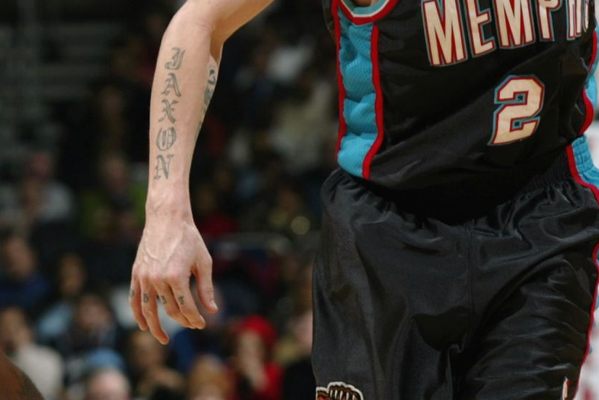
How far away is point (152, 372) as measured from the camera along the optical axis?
20834 mm

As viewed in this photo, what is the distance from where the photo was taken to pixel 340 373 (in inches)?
318

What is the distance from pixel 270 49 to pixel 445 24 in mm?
20917

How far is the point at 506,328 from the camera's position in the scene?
796cm

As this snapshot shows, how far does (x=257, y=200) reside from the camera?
25.6m

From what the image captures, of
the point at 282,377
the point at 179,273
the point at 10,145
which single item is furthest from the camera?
the point at 10,145

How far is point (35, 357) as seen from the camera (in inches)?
833

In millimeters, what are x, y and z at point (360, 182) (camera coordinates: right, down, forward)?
(138, -39, 8353)

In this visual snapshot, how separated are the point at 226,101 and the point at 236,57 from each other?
956 millimetres

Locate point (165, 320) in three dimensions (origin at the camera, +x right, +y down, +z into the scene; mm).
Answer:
(-816, 730, 22515)

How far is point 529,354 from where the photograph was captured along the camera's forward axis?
25.8 ft

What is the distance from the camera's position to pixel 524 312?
26.1 feet

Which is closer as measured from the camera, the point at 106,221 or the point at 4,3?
the point at 106,221

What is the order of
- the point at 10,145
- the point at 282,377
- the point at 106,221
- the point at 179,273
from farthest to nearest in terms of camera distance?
the point at 10,145, the point at 106,221, the point at 282,377, the point at 179,273

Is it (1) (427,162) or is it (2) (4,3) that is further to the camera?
(2) (4,3)

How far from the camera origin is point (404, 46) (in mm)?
8006

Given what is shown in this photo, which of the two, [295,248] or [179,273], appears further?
[295,248]

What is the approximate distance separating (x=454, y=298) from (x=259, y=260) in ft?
56.1

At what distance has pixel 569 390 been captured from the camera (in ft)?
26.3

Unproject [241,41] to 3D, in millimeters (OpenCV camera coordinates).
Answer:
(-468, -1272, 29625)

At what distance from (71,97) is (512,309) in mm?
24270

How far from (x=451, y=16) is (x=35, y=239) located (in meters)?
17.7

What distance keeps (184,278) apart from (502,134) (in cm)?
110
